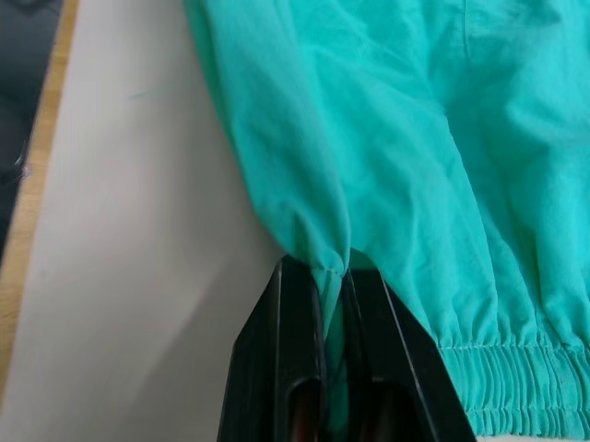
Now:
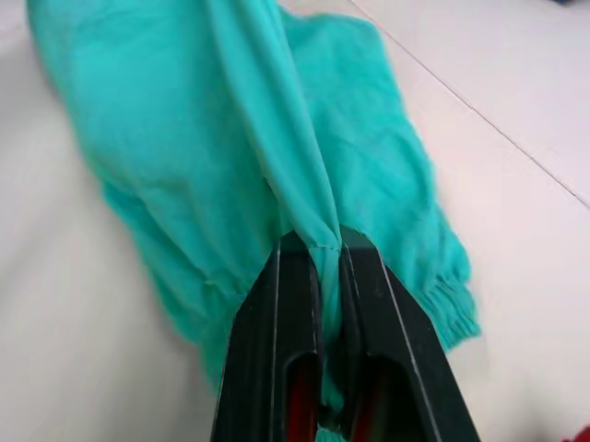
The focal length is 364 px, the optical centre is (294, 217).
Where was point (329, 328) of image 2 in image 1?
on the gripper
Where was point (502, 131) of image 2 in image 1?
out of view
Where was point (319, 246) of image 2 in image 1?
moved
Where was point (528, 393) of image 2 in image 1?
out of view
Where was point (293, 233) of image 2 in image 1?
on the gripper
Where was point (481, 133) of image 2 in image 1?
out of view
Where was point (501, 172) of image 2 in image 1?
out of view
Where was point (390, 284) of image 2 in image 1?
on the gripper
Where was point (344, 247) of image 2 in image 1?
on the gripper
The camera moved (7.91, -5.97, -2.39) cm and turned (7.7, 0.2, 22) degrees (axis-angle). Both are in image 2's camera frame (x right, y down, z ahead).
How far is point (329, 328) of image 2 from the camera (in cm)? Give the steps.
Same point in image 1: it moves with the camera, so can't triangulate
Estimated depth ~ 6.7 cm
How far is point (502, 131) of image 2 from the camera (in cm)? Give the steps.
Same point in image 1: out of view, so can't triangulate
Estimated depth ~ 27.1 cm
